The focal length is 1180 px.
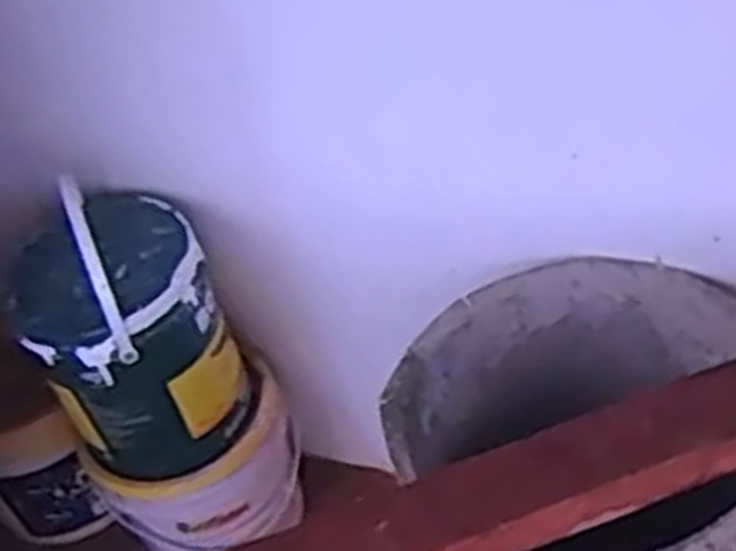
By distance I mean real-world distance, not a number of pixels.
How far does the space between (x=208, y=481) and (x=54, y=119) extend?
1.172 ft

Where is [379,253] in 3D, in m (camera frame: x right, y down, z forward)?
(0.013, -0.024, 1.295)

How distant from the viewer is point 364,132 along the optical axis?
1.200 meters

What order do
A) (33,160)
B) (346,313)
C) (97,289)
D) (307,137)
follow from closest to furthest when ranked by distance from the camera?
(97,289)
(33,160)
(307,137)
(346,313)

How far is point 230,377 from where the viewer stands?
1.159m

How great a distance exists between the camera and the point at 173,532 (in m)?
1.169

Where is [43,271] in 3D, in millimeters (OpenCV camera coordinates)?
(-278, -2, 1059)

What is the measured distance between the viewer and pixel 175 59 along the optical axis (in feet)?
3.501

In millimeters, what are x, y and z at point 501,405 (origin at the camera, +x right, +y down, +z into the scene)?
(114, 111, 997)

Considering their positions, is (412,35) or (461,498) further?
(412,35)

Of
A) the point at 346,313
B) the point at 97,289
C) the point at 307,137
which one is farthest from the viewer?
the point at 346,313

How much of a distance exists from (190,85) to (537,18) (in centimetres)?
34.6

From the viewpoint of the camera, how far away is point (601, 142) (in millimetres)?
1244

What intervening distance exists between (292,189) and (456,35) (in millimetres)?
230

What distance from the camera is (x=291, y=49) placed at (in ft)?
3.623

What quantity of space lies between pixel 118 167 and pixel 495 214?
15.73 inches

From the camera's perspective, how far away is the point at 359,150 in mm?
1215

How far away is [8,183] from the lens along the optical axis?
108.1 centimetres

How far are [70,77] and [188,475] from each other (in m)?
0.372

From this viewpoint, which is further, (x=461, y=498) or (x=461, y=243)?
(x=461, y=243)

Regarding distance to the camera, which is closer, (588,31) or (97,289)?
(97,289)

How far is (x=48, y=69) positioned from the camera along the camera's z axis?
1.010 metres

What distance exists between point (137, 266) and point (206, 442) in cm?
18.7
